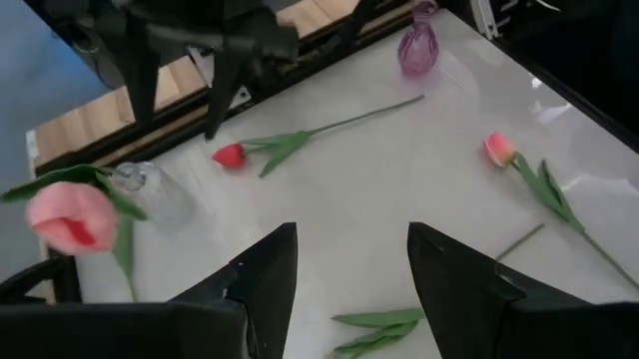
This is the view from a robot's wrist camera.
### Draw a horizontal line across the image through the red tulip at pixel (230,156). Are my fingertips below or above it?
In the image, the fingertips are below the red tulip at pixel (230,156).

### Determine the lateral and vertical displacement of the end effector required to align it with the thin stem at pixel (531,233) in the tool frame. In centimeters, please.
Shift 24cm right and 13cm down.

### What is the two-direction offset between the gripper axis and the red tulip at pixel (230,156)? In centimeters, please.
Move the gripper 14cm left and 7cm down.

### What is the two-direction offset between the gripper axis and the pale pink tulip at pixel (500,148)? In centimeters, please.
Shift 22cm right and 4cm down.

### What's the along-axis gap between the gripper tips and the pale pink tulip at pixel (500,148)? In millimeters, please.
The pale pink tulip at pixel (500,148): 310mm.

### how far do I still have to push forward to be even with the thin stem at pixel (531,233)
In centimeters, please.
The thin stem at pixel (531,233) is 25cm ahead.

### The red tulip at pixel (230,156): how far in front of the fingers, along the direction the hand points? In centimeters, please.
35cm forward.

